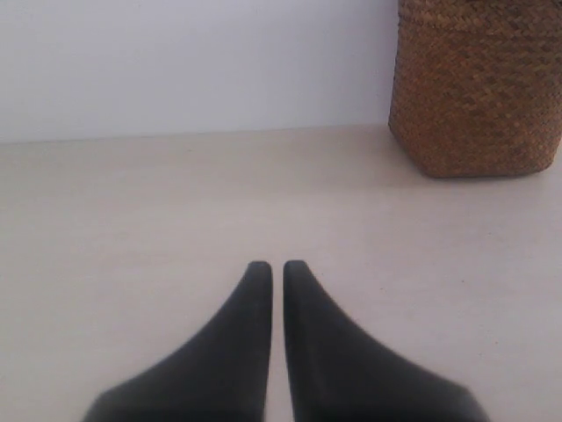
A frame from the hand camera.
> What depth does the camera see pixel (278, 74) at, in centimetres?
about 63.6 centimetres
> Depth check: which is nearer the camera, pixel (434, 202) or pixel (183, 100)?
pixel (434, 202)
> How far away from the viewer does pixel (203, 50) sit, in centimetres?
about 61.3 centimetres
